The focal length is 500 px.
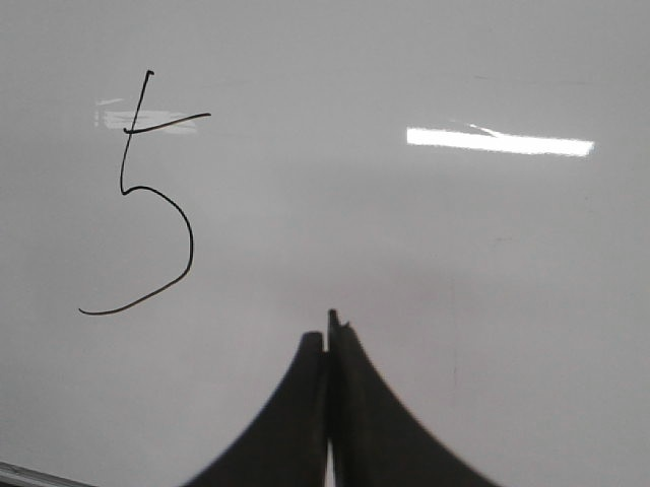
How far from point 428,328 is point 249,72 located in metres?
0.216

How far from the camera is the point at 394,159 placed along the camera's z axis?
334mm

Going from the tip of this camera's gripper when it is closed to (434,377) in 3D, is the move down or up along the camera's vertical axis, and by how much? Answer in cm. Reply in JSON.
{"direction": "down", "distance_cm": 6.9}

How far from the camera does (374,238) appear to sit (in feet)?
1.128

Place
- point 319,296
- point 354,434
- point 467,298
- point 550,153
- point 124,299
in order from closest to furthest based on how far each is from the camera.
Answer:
point 354,434, point 550,153, point 467,298, point 319,296, point 124,299

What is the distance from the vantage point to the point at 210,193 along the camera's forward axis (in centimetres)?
36.8

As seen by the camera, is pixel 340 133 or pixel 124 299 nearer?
pixel 340 133

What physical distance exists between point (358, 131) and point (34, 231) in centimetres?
27.4

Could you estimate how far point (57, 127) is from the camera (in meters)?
0.390

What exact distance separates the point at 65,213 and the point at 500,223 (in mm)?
326

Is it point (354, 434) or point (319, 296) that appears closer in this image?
point (354, 434)

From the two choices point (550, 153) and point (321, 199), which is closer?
point (550, 153)

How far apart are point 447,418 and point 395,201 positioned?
15.5 centimetres

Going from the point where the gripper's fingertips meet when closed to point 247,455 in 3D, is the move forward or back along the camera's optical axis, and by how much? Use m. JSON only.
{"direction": "back", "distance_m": 0.048}

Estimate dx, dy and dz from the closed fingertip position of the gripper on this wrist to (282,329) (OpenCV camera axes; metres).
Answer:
(-0.032, 0.040, 0.252)

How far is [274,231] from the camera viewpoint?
0.360 meters

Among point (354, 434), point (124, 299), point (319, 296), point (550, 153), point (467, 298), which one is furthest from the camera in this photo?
point (124, 299)

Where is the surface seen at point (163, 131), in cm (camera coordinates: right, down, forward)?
(-11.7, -7.4, 37.0)

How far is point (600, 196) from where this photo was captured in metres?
0.307

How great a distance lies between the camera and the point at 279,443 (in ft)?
0.233

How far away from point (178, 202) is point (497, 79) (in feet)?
0.775

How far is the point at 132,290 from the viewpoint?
1.292 feet

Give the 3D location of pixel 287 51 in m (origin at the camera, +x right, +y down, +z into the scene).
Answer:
(-0.023, -0.123, 0.341)

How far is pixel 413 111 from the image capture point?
1.071 feet

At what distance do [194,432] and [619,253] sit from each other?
1.085ft

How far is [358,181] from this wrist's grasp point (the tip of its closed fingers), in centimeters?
23.5

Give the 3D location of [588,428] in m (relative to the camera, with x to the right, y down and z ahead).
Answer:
(0.173, 0.128, 0.327)
